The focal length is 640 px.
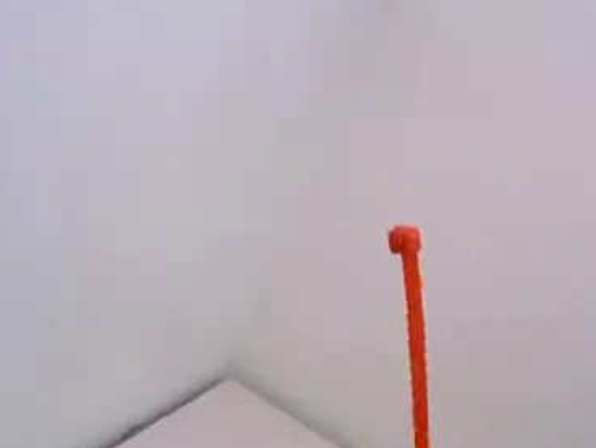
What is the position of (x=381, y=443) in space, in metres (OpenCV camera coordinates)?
(0.130, 0.346, 0.972)

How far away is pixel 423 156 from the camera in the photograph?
0.908 meters

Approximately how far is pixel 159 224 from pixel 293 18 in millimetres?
257

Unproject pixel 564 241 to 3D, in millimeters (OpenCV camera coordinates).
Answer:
(366, 22, 840)

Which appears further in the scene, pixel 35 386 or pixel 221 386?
pixel 221 386

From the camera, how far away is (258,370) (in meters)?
1.041

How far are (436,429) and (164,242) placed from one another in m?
0.515

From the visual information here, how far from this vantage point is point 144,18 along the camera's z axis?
20.28 inches

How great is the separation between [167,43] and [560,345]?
25.41 inches

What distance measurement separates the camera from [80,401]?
0.692 meters

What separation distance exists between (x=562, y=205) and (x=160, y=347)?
55.6cm

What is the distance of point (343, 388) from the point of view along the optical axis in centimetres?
98.8

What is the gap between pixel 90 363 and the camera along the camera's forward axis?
0.672m

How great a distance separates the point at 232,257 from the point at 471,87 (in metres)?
0.398

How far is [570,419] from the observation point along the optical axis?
85.4 centimetres

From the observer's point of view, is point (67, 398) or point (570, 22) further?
point (570, 22)

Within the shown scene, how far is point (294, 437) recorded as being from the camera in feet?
3.178

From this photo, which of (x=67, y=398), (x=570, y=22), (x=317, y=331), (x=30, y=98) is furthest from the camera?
(x=317, y=331)

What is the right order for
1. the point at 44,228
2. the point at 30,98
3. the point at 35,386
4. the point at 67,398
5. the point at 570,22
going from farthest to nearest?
the point at 570,22
the point at 67,398
the point at 35,386
the point at 44,228
the point at 30,98

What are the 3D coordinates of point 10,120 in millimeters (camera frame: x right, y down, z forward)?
(-184, -66, 450)

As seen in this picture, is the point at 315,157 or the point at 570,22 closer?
the point at 570,22

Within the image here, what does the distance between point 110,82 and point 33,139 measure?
0.246ft

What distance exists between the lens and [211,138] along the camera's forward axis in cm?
67.3
